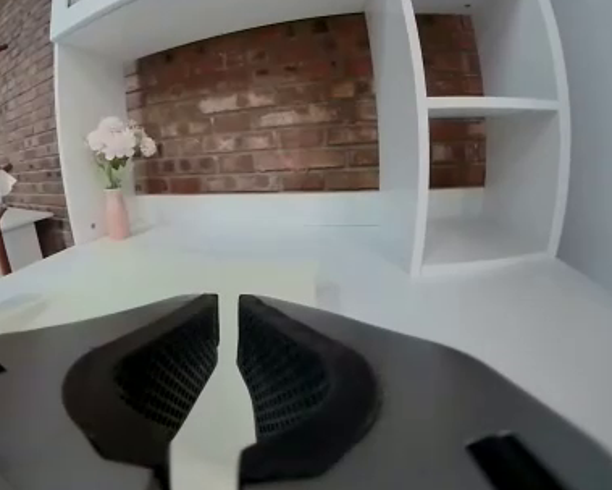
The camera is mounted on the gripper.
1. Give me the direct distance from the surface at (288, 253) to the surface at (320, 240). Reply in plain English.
The surface at (288, 253) and the surface at (320, 240) sit about 3 in from each other.
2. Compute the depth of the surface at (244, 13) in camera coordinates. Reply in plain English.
From the viewpoint of this photo, the surface at (244, 13) is 14 in away.
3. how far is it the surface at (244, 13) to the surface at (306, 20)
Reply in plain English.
As the crow flies, the surface at (244, 13) to the surface at (306, 20) is 8 in.
